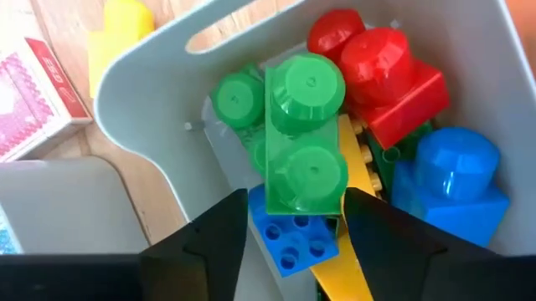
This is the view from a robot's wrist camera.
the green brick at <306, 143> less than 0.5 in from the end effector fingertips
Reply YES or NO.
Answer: NO
